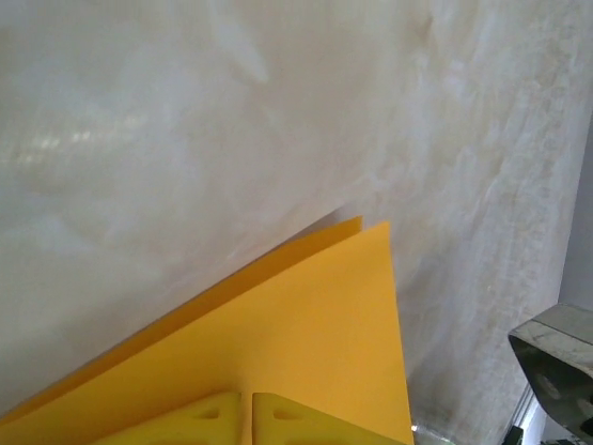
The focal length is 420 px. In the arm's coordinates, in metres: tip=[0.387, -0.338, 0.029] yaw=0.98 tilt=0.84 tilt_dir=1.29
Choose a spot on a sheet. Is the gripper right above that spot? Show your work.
Sheet: pixel (305, 320)
Spot straight below the gripper: (216, 395)
Offset right in the picture ≈ 0.025 m
Offset up in the picture ≈ 0.014 m
Picture right, in the arm's axes = (cos(yaw), sin(yaw)) = (cos(0.98), sin(0.98)) = (0.557, 0.830)
Picture up, in the arm's axes = (-sin(yaw), cos(yaw)) = (-0.830, 0.557)
Move = offset right × picture right + offset up × picture up = 0.025 × (0.557, 0.830) + 0.014 × (-0.830, 0.557) = (0.002, 0.029) m
New position = tip + move = (0.387, -0.338) + (0.002, 0.029) = (0.389, -0.309) m
Length of the move = √(0.002² + 0.029²) = 0.029 m
Lined up (within 0.02 m)? 0.029 ≥ 0.02, so no
